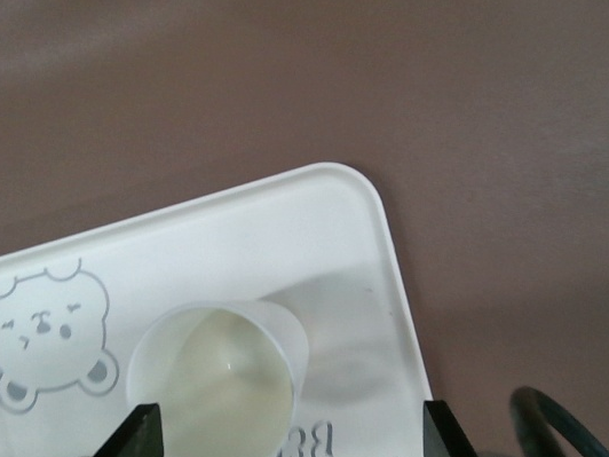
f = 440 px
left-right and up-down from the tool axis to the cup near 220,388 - 4.7 centimetres left, 3.3 centimetres down
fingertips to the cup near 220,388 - 10.7 centimetres
